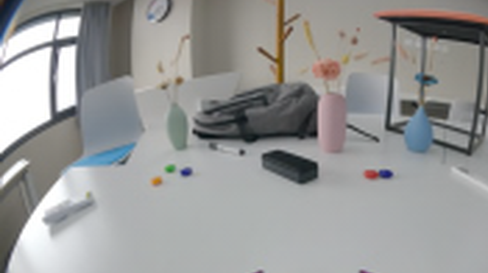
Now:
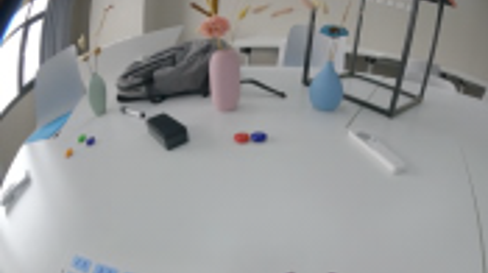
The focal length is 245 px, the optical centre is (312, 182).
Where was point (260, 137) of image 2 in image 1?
[387, 174]
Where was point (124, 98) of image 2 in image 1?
[205, 135]
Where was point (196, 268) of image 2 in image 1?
out of view
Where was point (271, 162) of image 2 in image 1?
[407, 194]
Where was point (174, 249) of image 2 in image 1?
[364, 269]
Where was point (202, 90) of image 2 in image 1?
[298, 133]
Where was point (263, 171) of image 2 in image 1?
[405, 201]
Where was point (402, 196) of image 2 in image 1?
out of view
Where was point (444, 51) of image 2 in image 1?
hidden
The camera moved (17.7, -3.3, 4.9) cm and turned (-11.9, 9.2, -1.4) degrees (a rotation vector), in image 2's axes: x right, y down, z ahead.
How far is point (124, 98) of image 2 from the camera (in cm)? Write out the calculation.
In image 1: (205, 135)
Lens distortion: too large to triangulate
Estimated depth ≈ 61.0 cm
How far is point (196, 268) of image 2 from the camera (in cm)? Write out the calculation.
In image 1: out of view, so can't triangulate
Estimated depth ≈ 23.2 cm
